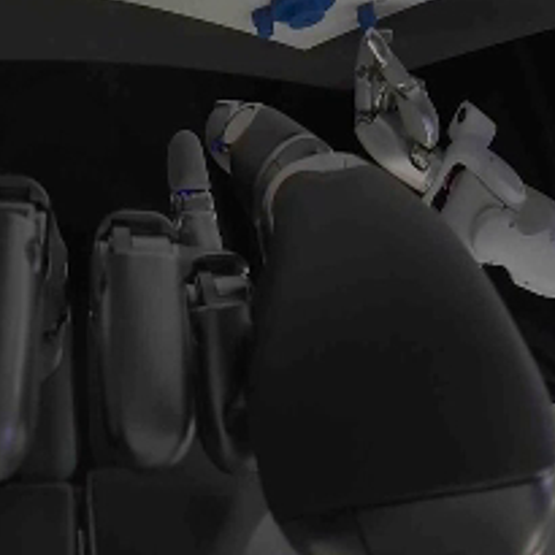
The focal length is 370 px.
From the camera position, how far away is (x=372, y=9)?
0.334 meters

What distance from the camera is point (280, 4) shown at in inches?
10.81

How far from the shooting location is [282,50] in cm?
44.3

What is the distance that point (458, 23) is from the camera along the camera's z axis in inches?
18.09

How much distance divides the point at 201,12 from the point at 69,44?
122 mm

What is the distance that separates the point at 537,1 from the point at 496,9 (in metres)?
0.070

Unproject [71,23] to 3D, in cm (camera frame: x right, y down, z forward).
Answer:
(-16.4, -15.5, 22.8)

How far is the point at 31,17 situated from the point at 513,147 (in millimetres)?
1192

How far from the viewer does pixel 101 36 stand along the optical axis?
0.267 m

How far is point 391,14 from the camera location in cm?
38.6

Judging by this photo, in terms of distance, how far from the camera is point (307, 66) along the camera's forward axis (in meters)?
0.551

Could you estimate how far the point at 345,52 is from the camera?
1.717 feet

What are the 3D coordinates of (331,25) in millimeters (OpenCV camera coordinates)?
(65, -235, 379)

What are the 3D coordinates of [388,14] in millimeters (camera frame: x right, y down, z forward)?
(136, -249, 375)

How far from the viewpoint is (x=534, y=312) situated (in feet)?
3.301
